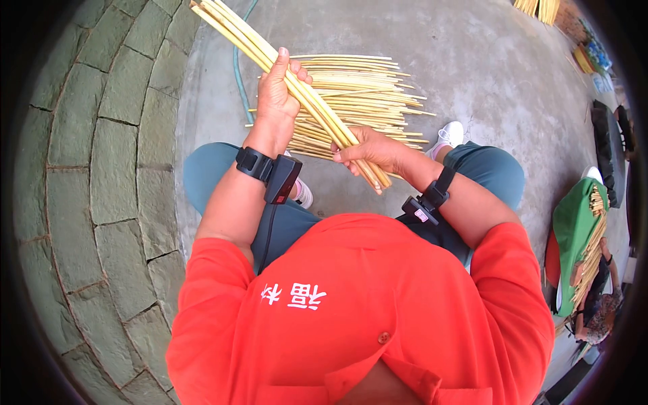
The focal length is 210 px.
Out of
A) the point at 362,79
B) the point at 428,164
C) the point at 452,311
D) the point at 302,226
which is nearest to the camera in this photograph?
the point at 452,311

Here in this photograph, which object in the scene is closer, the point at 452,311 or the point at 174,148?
the point at 452,311

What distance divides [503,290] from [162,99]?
47.91 inches

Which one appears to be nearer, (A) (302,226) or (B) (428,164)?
(B) (428,164)

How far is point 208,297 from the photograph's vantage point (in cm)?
18.4

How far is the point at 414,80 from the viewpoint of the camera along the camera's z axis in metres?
0.699

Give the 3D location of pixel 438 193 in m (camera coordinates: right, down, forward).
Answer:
(0.174, -0.010, 0.286)

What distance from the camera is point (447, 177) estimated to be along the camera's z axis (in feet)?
0.914

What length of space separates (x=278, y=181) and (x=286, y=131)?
80 millimetres

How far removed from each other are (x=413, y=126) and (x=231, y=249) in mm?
724

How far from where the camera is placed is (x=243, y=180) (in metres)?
0.274

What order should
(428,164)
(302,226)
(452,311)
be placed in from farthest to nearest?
(302,226), (428,164), (452,311)

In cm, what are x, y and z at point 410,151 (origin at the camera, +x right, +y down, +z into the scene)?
(13.2, -7.6, 29.8)

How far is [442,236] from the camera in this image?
33.3 centimetres

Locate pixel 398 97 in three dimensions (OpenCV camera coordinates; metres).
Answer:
(0.283, -0.397, 0.698)

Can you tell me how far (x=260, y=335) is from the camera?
15.5cm

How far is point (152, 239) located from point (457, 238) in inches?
38.80

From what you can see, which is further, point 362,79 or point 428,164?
point 362,79

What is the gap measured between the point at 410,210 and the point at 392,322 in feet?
0.734

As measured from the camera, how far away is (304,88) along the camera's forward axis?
11.14 inches

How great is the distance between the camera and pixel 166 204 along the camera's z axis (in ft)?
2.361

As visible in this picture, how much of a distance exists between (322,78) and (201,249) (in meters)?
0.758

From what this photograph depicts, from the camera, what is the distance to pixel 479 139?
0.685 meters
